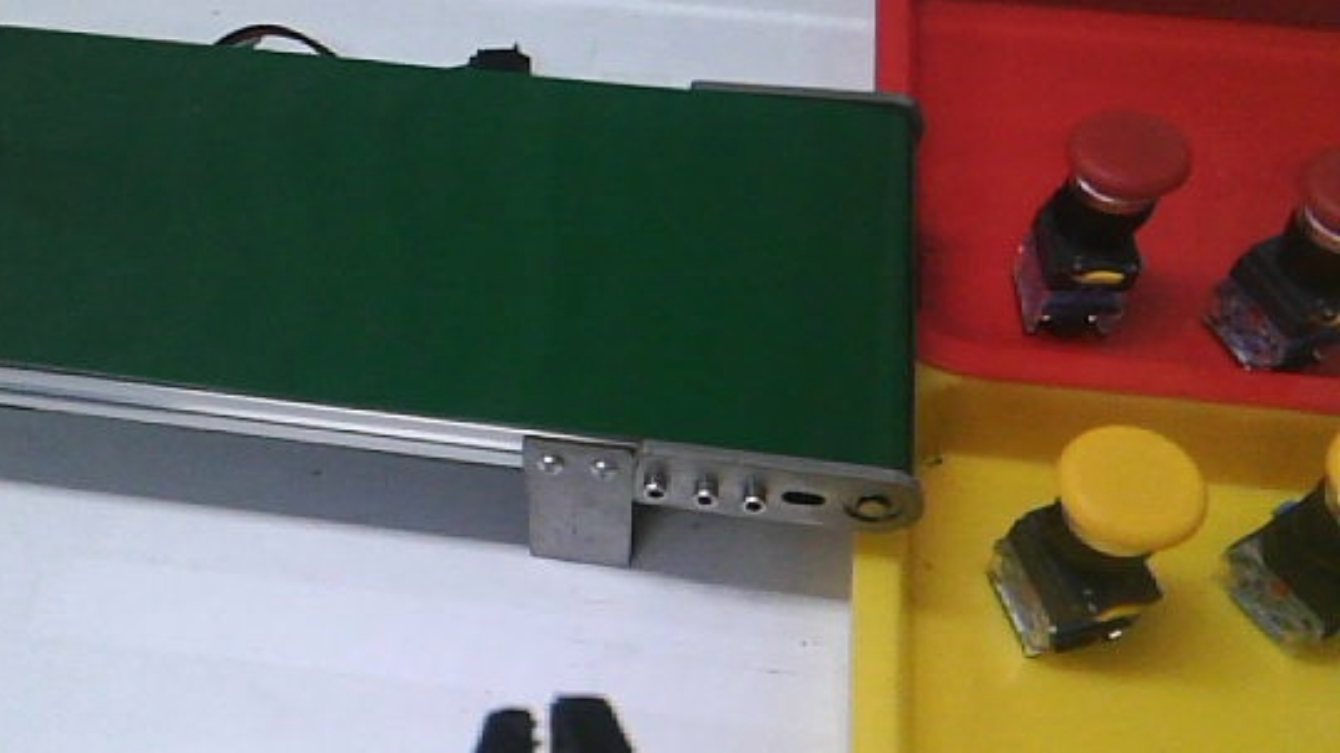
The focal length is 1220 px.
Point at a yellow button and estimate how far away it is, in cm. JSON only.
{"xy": [1132, 493], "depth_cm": 32.0}
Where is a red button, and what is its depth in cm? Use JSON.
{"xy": [1132, 157], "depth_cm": 38.5}
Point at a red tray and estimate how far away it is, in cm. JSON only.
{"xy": [1023, 23], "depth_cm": 53.8}
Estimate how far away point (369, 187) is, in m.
0.40
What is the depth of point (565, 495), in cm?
36.8
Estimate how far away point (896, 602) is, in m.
0.36
